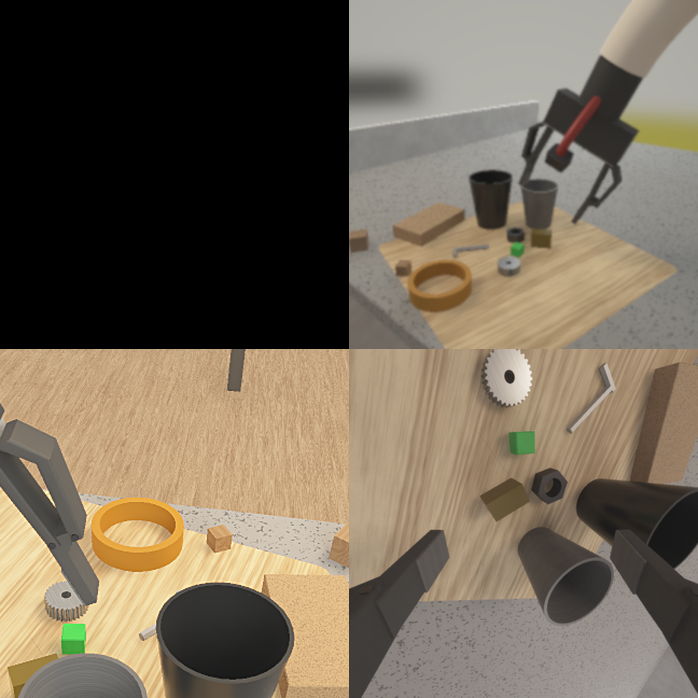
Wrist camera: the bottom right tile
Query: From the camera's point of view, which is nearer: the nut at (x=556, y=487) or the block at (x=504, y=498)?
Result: the block
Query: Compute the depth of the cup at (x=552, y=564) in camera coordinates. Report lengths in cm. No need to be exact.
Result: approximately 17 centimeters
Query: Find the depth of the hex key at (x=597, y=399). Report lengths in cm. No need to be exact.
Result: approximately 19 centimeters
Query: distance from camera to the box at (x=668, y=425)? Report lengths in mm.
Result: approximately 218 millimeters
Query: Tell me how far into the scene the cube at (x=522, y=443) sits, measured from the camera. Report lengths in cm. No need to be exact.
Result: approximately 17 centimeters
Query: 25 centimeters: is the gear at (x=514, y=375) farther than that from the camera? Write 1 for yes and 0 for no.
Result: 0
